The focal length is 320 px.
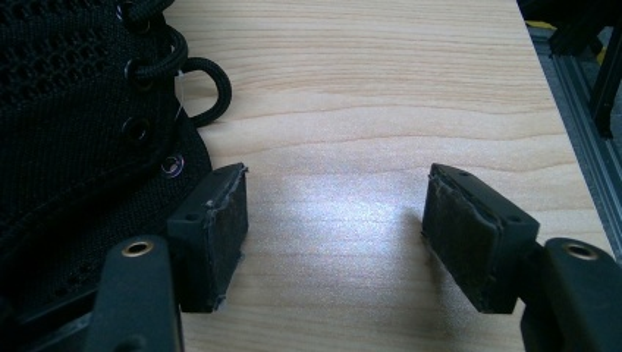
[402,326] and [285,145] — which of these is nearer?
[402,326]

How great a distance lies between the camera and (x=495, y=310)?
0.069 metres

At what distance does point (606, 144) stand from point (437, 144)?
3.468ft

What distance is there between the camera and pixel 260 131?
0.131 metres

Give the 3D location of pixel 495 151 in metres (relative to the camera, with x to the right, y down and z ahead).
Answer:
(0.074, -0.010, 0.127)

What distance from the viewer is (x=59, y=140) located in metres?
0.089

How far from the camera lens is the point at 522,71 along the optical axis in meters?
0.149

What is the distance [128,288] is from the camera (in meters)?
0.054

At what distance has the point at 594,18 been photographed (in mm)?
944

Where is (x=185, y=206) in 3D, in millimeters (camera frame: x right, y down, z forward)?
(-28, 7, 72)

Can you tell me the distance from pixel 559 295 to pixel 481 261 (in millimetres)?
16

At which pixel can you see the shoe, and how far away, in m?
(65, 110), 0.089 m

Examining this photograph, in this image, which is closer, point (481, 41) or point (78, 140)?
point (78, 140)

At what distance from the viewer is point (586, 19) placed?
37.44 inches

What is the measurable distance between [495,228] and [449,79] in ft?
0.331

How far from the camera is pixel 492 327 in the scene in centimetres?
9.6

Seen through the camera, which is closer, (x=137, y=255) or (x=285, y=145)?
(x=137, y=255)

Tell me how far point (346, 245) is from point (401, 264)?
0.019m
